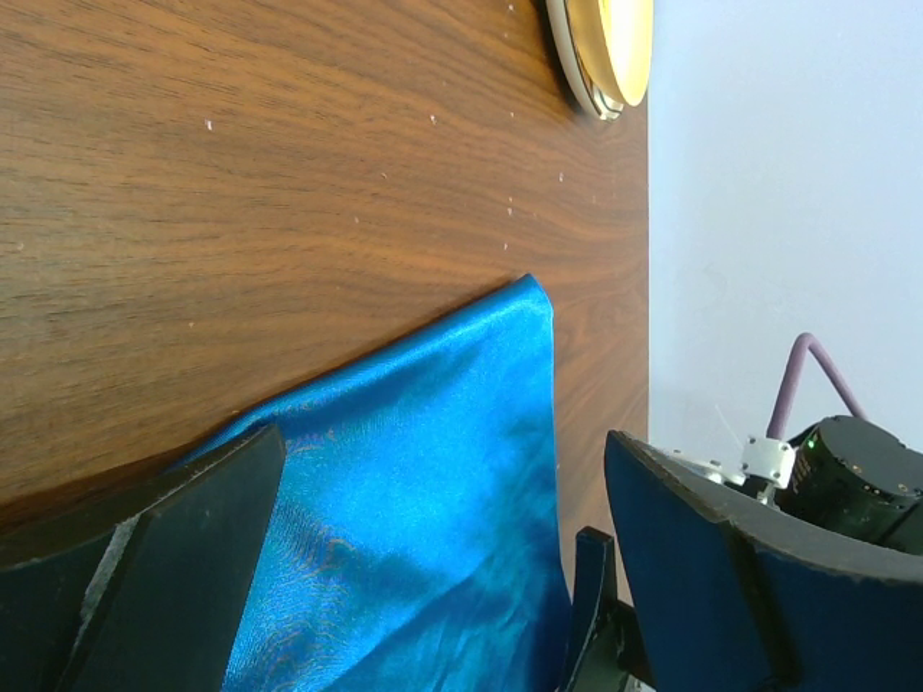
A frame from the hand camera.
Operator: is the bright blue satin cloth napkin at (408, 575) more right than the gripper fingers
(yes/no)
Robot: no
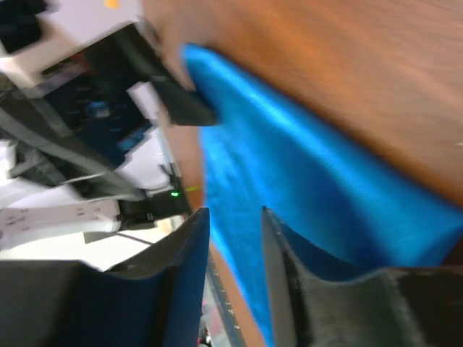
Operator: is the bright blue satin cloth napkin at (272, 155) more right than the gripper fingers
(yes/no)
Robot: yes
